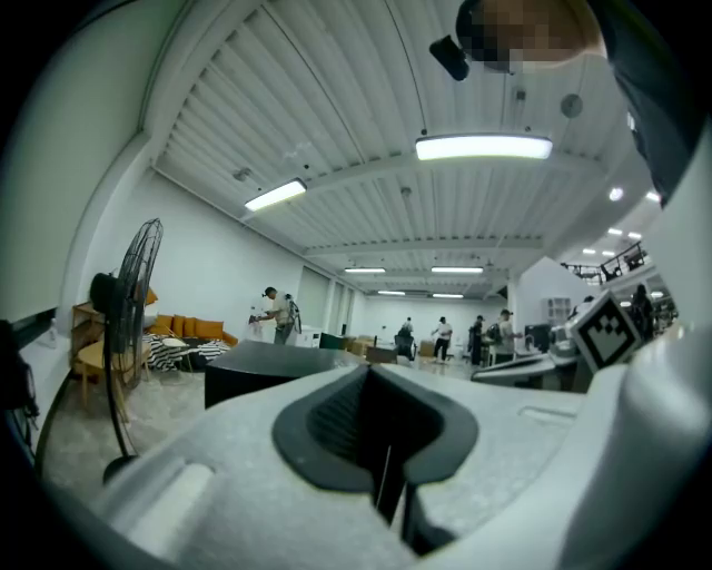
What distance is point (367, 204) from the camera at?
(A) 1.9 m (B) 3.8 m (C) 2.7 m
C
Please tell me the depth of point (293, 217) as seen from the camera.
(A) 3.3 m (B) 1.6 m
A
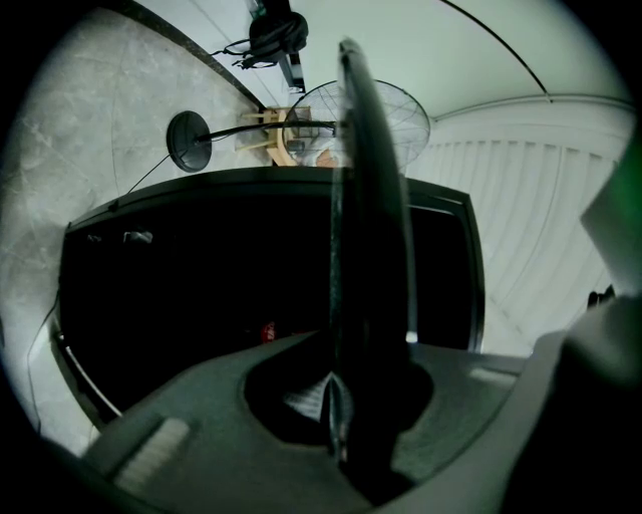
What distance is point (323, 134) from the camera at?
(A) 1.5 m (B) 1.0 m (C) 0.6 m (D) 2.3 m
D
Please tell me the depth of point (285, 151) as seen from the camera.
(A) 4.0 m (B) 1.0 m (C) 2.5 m (D) 1.6 m
D
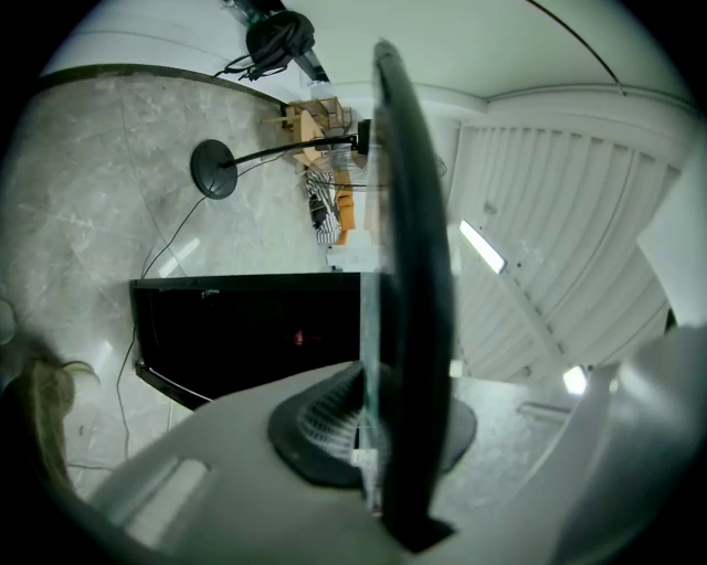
What distance is point (358, 222) from the camera at?
(A) 2.4 m (B) 3.7 m
B
Please tell me the depth of point (291, 215) as seen from the camera.
(A) 1.1 m (B) 2.1 m
B
